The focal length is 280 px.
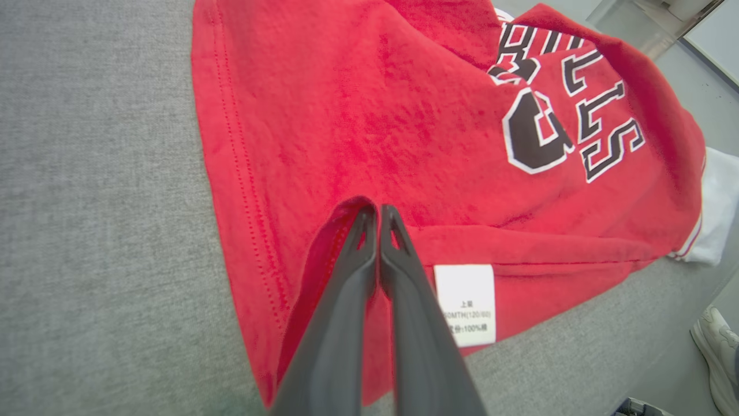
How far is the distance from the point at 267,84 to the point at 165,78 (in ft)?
0.161

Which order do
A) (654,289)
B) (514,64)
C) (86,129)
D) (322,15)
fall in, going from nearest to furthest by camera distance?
(86,129) < (322,15) < (514,64) < (654,289)

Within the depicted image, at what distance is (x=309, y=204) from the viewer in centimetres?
11.7

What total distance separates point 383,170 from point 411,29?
78 millimetres

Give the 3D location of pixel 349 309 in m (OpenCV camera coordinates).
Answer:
(-0.004, 0.025, 0.065)

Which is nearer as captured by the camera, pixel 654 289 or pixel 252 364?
pixel 252 364

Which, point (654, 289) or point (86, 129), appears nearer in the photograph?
point (86, 129)

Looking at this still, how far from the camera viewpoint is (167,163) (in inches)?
4.51

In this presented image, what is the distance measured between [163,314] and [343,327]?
7.3 cm

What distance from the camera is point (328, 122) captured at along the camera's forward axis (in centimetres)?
12.9

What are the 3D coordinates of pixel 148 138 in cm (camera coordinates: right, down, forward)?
(-9.3, -2.6, 11.7)

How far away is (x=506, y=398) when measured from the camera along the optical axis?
0.123 m

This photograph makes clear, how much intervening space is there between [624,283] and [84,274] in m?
0.282

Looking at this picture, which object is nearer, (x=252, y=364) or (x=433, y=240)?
(x=252, y=364)

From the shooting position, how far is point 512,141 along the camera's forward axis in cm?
13.9

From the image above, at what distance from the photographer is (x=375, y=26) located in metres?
0.147

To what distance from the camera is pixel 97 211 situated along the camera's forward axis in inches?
3.93

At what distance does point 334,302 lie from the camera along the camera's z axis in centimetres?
6.6

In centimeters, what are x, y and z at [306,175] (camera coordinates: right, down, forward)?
(-2.6, -1.0, 12.0)

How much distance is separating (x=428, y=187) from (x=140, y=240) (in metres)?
0.117

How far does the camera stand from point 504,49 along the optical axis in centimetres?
20.1

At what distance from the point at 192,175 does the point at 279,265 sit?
0.052m

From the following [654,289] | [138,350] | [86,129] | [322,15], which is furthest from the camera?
[654,289]
